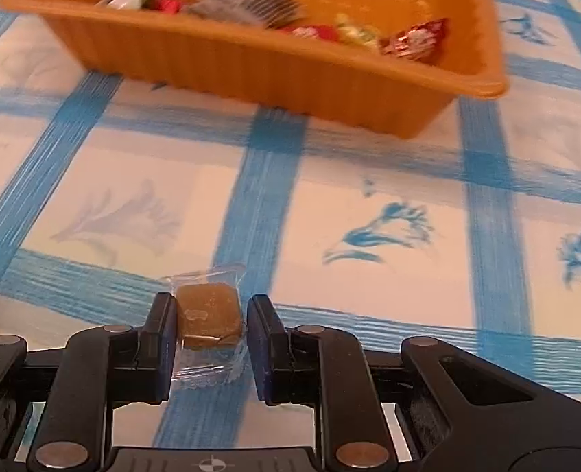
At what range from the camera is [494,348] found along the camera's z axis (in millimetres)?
204

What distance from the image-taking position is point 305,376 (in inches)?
3.67

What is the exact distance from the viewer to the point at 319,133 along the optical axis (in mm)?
275

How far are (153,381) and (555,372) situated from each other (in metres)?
0.182

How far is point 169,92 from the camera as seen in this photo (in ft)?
0.948

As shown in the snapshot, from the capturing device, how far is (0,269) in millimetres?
208

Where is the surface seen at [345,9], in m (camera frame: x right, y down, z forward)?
(0.045, -0.165, 0.353)

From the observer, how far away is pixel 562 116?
0.303 m

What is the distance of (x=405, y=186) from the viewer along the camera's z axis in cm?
25.7

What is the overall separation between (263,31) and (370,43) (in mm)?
102

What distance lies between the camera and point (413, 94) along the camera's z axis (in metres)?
0.236

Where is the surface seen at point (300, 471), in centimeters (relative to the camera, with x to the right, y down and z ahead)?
(0.2, 2.9, 5.8)

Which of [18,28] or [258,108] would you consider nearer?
[258,108]

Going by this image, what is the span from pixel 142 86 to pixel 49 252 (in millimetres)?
126

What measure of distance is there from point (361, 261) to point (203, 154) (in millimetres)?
100

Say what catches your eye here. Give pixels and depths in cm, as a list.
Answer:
- brown candy [207,313]: 13.9 cm
- cloth [418,292]: 22.0 cm

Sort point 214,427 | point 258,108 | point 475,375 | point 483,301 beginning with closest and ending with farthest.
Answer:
1. point 475,375
2. point 214,427
3. point 483,301
4. point 258,108

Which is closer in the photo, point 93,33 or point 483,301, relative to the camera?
point 483,301
